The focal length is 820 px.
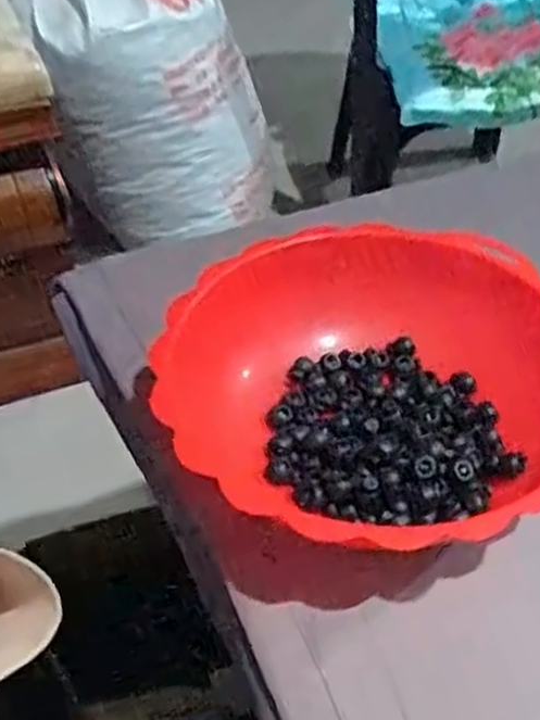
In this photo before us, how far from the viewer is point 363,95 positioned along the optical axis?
153.6cm

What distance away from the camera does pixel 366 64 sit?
145.6 cm

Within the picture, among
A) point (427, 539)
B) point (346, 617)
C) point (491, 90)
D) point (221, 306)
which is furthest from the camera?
point (491, 90)

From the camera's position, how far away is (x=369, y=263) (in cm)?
51.7

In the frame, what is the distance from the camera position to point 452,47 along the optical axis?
4.700 ft

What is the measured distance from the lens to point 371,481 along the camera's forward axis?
1.436ft

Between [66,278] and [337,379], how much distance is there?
232 mm

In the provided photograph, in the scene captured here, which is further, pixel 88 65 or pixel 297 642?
pixel 88 65

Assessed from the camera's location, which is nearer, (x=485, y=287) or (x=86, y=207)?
(x=485, y=287)

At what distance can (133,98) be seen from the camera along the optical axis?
4.188ft

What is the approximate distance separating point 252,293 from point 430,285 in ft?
0.368

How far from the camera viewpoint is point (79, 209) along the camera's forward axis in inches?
45.23

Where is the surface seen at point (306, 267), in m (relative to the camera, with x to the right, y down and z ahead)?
(0.025, -0.054, 0.511)

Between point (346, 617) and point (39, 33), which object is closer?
point (346, 617)

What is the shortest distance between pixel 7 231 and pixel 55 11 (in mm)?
367

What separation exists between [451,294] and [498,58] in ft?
3.505

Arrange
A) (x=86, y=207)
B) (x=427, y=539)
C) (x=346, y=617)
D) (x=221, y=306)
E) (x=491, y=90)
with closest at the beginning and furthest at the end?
(x=427, y=539), (x=346, y=617), (x=221, y=306), (x=86, y=207), (x=491, y=90)

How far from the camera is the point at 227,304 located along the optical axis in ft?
1.617

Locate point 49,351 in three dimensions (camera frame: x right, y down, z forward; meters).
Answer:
(-0.313, -0.005, 1.270)

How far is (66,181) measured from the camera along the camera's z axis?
110.9cm

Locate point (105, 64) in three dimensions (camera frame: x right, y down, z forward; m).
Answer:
(-0.216, -0.403, 1.248)

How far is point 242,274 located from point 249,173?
920 millimetres

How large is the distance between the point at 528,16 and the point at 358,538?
1.383 metres
